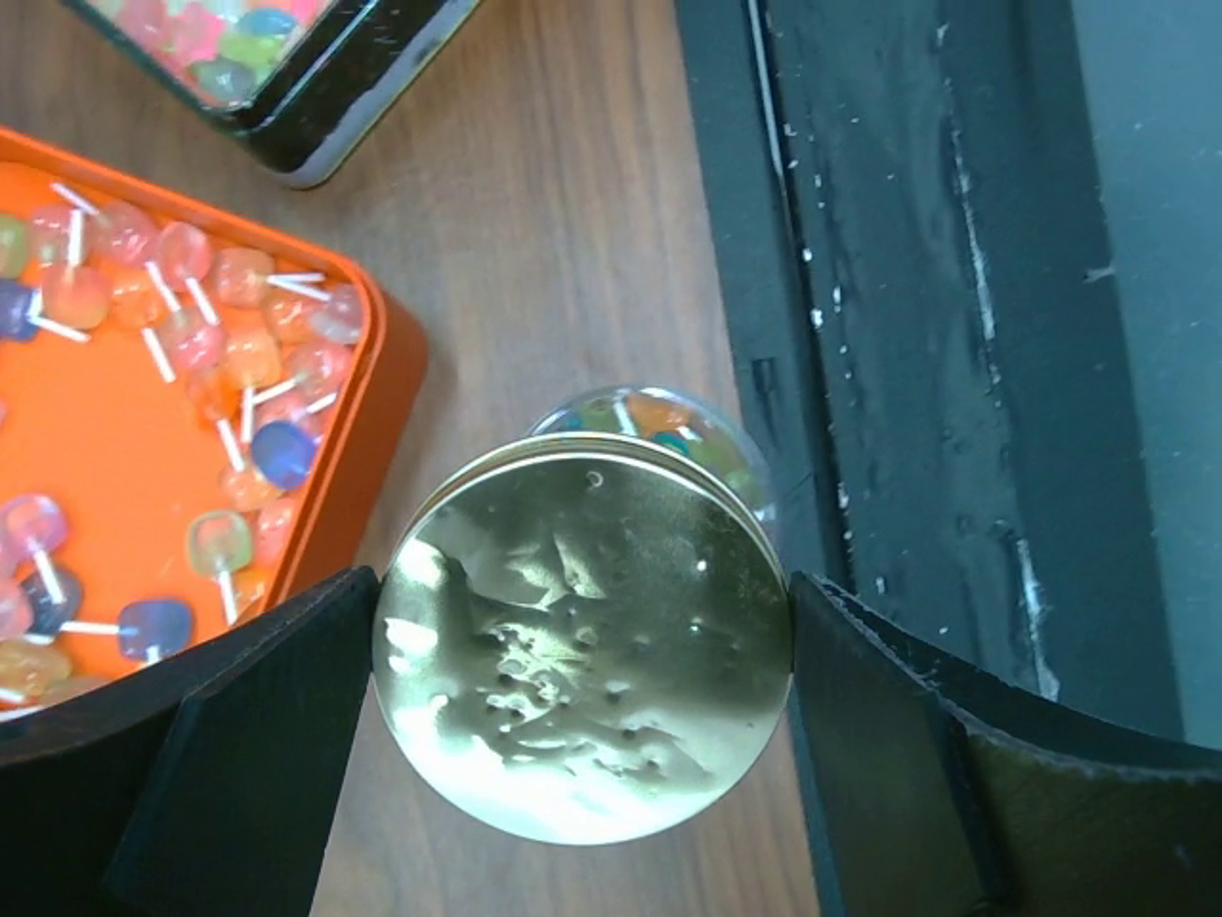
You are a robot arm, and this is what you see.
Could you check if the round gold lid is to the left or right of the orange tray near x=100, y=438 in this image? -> right
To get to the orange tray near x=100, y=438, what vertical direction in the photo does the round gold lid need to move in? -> up
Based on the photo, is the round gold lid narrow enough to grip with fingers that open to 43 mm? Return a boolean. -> false
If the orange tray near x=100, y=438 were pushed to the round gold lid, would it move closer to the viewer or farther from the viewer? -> closer
